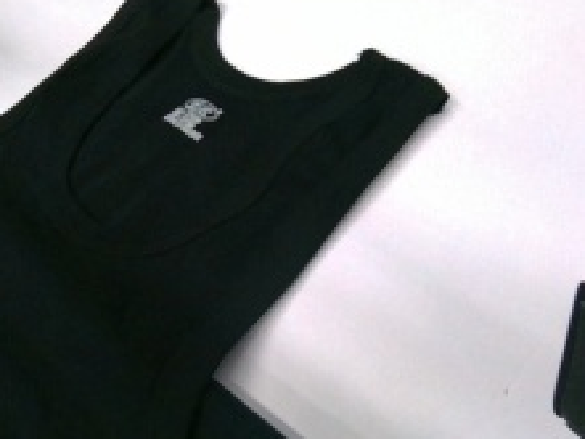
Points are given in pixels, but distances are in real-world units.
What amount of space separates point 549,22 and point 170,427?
26.7 cm

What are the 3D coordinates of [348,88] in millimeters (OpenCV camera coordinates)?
(27, -65, 298)

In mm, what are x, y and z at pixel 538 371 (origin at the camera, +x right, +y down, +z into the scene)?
(84, 53, 209)

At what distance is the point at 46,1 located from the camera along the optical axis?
40.0 cm

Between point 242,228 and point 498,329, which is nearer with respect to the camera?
point 498,329

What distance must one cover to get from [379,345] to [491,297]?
0.046m

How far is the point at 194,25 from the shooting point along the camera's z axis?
349 millimetres

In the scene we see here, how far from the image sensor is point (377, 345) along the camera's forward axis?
0.221 metres

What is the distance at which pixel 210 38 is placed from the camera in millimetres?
339

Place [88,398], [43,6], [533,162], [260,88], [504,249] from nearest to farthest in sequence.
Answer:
[88,398] < [504,249] < [533,162] < [260,88] < [43,6]

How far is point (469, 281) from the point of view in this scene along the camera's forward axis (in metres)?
0.232

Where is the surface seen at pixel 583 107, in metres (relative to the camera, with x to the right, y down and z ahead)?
(0.127, -0.049, 0.276)

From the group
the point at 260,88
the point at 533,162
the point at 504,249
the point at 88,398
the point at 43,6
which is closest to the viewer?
the point at 88,398

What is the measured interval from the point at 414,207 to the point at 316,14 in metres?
0.148

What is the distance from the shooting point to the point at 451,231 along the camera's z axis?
24.6cm

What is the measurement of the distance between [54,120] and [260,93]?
120 millimetres

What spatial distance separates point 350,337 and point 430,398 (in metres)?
0.036

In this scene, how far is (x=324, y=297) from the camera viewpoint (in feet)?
0.772

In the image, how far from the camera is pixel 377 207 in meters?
0.258

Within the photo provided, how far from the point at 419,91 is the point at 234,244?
0.389 ft

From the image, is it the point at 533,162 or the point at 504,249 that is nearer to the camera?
the point at 504,249

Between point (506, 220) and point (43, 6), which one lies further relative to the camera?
point (43, 6)

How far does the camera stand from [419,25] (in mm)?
324
